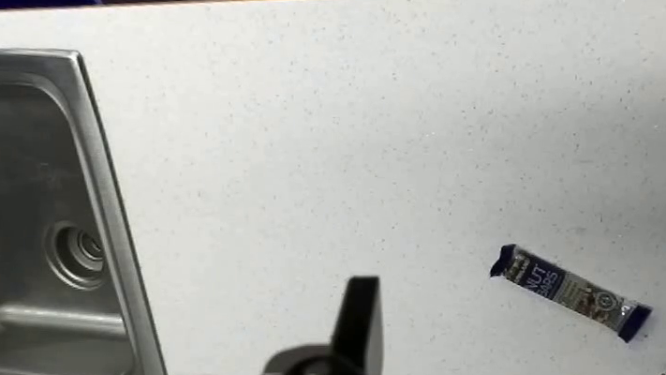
Relative to the camera, the slim chocolate bar located at (x=571, y=293) sits at a depth of 685 millimetres.
From the lens, the white speckled tabletop located at (x=280, y=172) is about 774 millimetres away.
The z-distance from the camera to point (x=420, y=23) is 659 millimetres.
